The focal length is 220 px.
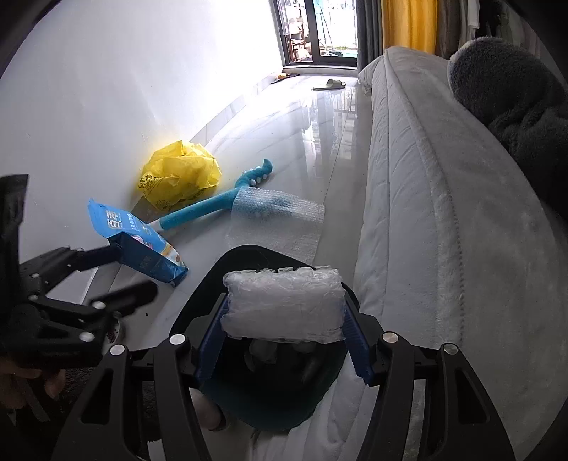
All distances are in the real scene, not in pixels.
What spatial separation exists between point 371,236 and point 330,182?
557 mm

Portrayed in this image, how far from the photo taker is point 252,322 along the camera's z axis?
0.331 feet

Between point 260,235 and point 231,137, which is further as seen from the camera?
point 231,137

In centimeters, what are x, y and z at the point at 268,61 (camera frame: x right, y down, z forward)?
(-12.8, -149.9, 139.2)

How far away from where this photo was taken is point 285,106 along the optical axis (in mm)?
1187

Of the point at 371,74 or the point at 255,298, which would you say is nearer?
the point at 255,298

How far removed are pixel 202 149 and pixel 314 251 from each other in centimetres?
69.6

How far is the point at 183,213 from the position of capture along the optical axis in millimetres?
708

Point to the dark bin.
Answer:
[269,408]

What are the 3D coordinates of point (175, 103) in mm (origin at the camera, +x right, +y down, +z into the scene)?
(-504, -635, 784)

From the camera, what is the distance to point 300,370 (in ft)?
1.432

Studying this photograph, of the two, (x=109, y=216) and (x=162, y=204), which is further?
(x=162, y=204)

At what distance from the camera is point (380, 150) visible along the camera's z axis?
308 millimetres

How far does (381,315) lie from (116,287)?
35.34 inches

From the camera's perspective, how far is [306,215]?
67.7 cm

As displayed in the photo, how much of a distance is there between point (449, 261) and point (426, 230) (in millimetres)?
38

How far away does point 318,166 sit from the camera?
2.687 ft

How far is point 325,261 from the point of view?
598mm
